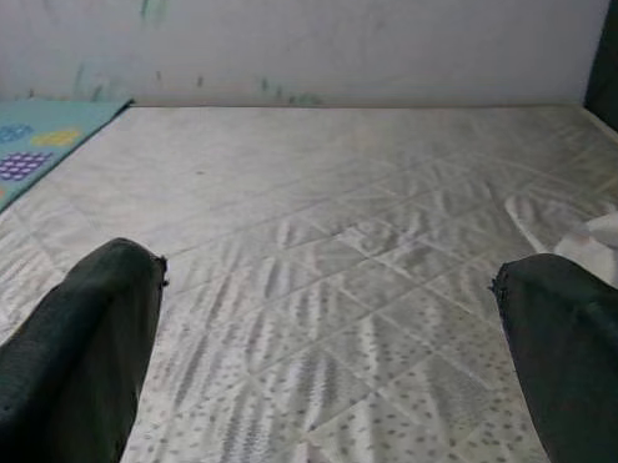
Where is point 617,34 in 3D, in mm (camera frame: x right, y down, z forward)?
(688, -440, 1172)

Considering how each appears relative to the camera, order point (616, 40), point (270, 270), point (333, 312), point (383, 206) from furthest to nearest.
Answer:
point (616, 40) > point (383, 206) > point (270, 270) > point (333, 312)

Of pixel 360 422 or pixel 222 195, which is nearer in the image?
pixel 360 422

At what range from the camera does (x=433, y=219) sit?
87.0 cm

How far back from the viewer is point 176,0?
132.5 centimetres

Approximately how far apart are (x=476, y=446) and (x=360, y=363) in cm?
15.0

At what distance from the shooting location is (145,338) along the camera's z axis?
91 millimetres

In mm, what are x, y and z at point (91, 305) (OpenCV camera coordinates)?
(-30, 10, 70)

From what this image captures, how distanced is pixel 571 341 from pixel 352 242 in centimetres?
73.0

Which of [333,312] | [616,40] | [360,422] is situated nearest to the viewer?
[360,422]

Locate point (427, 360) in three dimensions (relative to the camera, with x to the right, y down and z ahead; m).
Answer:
(0.138, 0.151, 0.594)

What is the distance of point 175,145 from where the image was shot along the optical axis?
1.179m

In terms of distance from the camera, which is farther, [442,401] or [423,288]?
[423,288]

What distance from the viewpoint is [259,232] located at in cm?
83.8

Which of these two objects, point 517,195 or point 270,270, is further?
point 517,195

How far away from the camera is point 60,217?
90.2 centimetres

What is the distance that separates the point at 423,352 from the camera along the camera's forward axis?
1.981ft

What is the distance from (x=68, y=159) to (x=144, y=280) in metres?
1.177

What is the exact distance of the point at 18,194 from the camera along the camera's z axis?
984mm

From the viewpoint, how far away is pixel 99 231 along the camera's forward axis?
0.856 metres

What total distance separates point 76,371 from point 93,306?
11mm

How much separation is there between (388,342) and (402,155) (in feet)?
1.878

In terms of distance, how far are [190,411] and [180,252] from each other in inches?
12.37
